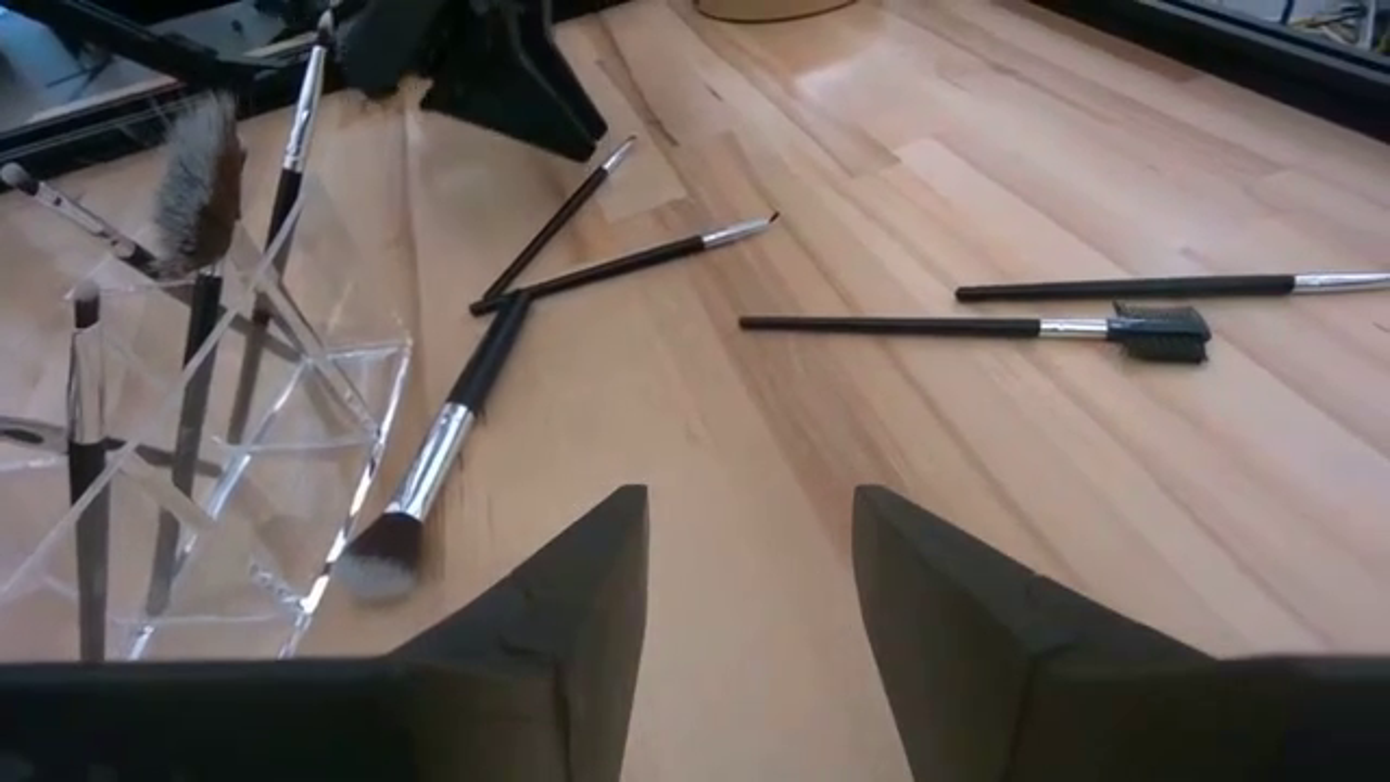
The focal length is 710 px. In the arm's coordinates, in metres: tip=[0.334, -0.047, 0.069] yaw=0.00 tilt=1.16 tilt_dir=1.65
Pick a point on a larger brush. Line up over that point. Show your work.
Larger brush: at (435, 470)
Going straight down, the gripper lands at: (797, 720)
Gap right in the image ~ -0.110 m
Gap up in the image ~ 0.083 m
Image right, in the arm's axes = (cos(yaw), sin(yaw)) = (cos(0.00), sin(0.00)) = (1.000, 0.000)
Image up, in the arm's axes = (-sin(yaw), cos(yaw)) = (0.000, 1.000)
Move = gap right * image right + gap up * image up = -0.110 * (1.000, 0.000) + 0.083 * (0.000, 1.000) = (-0.110, 0.083) m
Goal = tip + move = (0.334, -0.047) + (-0.110, 0.083) = (0.224, 0.036) m
Distance to move = sqrt((-0.110)**2 + 0.083**2) = 0.138 m
Lined up before moving (within 0.02 m)? 0.138 >= 0.02, so no
